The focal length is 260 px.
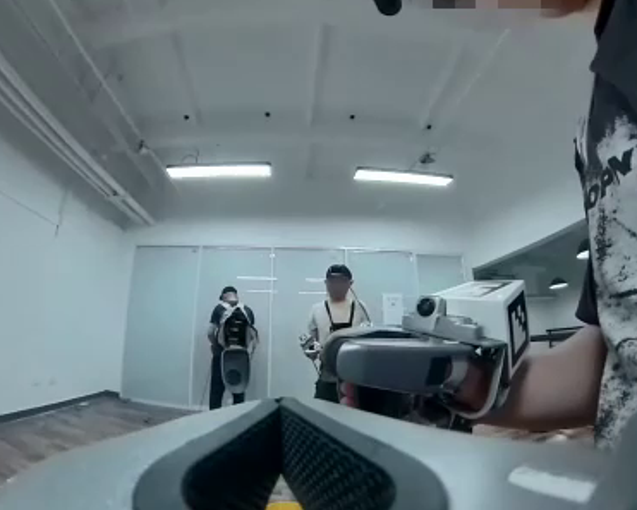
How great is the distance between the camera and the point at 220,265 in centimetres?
362.7

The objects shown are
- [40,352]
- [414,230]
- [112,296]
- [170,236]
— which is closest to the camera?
[40,352]

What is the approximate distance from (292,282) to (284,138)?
78.66 inches

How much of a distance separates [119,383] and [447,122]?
19.640 feet

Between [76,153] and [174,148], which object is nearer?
[76,153]

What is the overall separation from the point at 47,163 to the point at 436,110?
469.7 centimetres

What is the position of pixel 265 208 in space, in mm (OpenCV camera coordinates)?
(-832, -749, 4025)

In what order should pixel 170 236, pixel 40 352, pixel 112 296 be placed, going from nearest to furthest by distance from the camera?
pixel 40 352
pixel 112 296
pixel 170 236

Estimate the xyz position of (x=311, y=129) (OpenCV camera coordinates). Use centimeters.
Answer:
(-5.6, -166.8, 329.6)

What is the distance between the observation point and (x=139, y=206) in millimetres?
3070

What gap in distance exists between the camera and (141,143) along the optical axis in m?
2.219

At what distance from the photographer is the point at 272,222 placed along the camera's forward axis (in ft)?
13.025

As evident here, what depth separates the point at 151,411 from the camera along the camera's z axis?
2565 mm

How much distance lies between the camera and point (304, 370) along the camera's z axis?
338.5 cm

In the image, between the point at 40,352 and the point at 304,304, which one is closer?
the point at 40,352

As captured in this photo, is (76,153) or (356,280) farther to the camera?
(356,280)

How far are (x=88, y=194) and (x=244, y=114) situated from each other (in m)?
2.348

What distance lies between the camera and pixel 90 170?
2093mm

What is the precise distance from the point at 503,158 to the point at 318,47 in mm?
3076

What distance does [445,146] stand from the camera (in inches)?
143.33

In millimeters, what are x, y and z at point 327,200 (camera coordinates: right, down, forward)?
(149, -897, 4216)

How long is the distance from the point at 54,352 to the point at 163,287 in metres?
1.761

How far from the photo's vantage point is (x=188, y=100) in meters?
2.695
